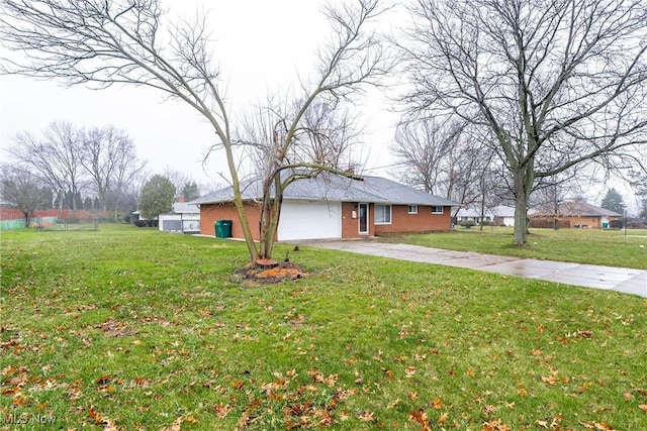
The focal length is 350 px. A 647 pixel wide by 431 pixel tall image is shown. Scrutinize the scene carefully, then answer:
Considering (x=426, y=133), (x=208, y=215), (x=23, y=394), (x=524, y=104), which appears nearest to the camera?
(x=23, y=394)

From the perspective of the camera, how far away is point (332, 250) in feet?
42.2

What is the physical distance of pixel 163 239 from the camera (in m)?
17.4

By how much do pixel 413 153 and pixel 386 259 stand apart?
25.9 metres

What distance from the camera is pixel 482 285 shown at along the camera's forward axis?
7.36 metres

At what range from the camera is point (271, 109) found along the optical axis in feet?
29.4

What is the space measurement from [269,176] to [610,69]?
11858 millimetres

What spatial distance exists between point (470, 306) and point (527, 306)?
0.99 meters

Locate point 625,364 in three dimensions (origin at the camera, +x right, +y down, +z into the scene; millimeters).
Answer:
(3476, 1723, 4027)

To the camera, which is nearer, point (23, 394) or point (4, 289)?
point (23, 394)

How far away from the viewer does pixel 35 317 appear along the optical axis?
5.43 meters

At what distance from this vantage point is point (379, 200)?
20359mm

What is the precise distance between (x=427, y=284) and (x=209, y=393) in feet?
17.3

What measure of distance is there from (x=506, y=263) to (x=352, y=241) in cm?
779

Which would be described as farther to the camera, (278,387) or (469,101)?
(469,101)

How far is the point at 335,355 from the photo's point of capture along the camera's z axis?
4.20m

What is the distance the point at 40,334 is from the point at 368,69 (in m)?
9.10

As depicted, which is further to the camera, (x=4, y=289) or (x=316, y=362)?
(x=4, y=289)

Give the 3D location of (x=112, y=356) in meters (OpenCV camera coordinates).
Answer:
(-2.45, 1.65, 4.07)

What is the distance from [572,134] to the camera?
11.7 m

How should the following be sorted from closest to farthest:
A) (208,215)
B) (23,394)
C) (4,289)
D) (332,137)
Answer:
(23,394), (4,289), (332,137), (208,215)

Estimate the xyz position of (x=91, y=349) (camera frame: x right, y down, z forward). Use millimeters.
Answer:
(-2835, 1643, 4273)

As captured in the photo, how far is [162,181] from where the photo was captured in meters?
38.8
